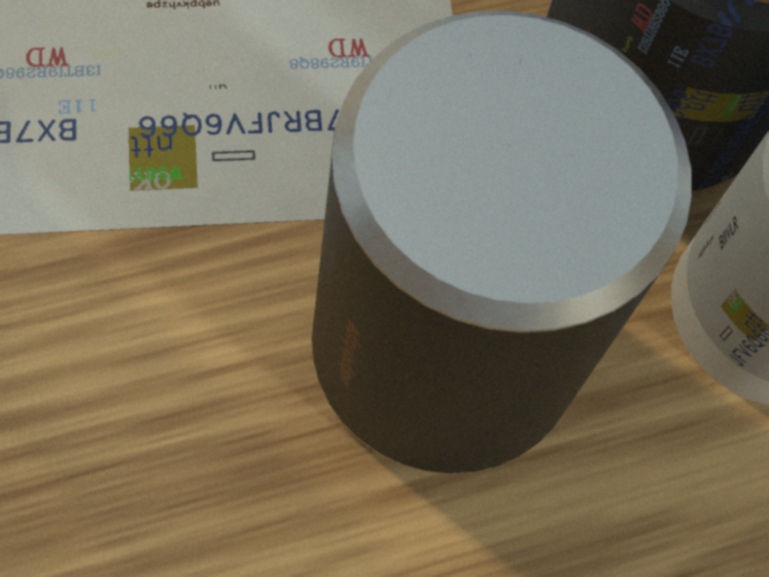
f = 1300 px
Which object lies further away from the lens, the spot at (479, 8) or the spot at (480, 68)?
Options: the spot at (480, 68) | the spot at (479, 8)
the spot at (479, 8)
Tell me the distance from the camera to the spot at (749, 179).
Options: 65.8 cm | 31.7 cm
31.7 cm
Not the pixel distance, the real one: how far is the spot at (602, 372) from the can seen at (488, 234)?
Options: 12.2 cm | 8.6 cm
12.2 cm
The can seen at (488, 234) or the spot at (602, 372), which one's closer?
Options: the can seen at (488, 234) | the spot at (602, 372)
the can seen at (488, 234)
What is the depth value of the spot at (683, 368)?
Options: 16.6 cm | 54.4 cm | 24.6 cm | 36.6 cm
36.6 cm
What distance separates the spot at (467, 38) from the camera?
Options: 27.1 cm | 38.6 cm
27.1 cm
